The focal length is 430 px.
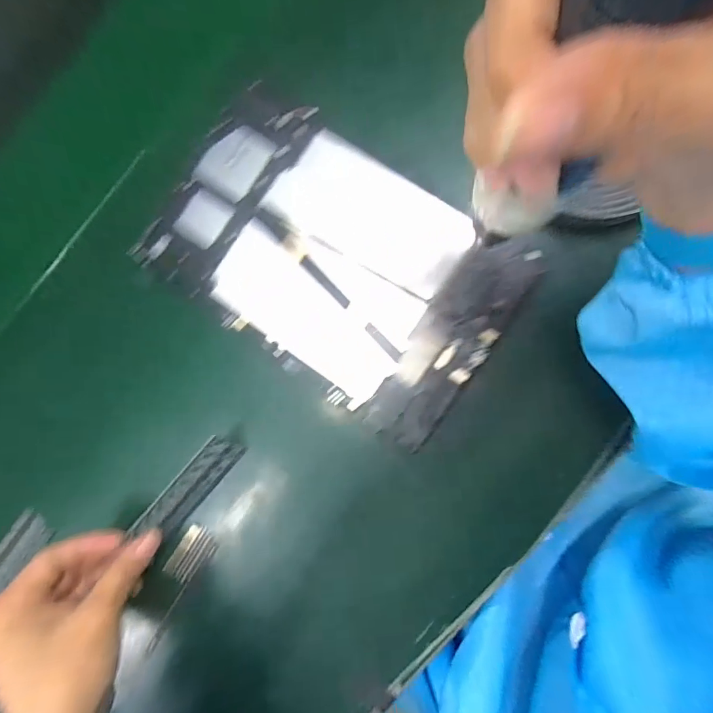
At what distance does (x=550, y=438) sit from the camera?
12.48 inches

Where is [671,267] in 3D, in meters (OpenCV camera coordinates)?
(0.131, -0.037, 0.180)

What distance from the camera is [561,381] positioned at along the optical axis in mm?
313

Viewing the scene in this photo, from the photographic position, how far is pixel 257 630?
30.8 centimetres

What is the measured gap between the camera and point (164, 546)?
11.91 inches

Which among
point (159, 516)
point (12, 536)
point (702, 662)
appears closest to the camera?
point (702, 662)

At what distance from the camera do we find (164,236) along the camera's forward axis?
1.000ft

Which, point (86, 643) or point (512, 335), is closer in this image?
point (86, 643)

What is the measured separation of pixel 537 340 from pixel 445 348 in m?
0.087

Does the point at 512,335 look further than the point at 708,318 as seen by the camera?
Yes

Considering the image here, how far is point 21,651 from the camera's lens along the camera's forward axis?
0.229 m

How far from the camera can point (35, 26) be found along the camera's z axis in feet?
1.296

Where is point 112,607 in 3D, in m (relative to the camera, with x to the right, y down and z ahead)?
(-0.142, 0.147, 0.254)

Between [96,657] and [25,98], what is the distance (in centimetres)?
43.4

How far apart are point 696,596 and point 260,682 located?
0.280 m

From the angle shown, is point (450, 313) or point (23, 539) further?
point (23, 539)

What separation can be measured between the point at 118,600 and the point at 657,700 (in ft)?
0.938

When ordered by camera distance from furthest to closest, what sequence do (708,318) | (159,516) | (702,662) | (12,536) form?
(12,536) > (159,516) > (702,662) > (708,318)

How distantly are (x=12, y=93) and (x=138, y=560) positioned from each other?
401 millimetres

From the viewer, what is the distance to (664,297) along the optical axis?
18.3cm

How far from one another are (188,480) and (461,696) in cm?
21.0

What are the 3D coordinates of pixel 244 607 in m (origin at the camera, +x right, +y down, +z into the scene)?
(-0.080, 0.179, 0.310)

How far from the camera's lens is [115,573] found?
269mm
